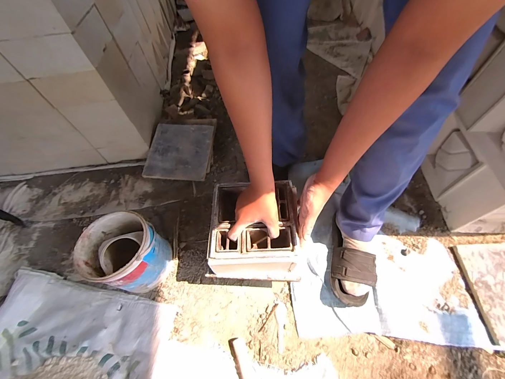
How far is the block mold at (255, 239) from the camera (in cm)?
55.5
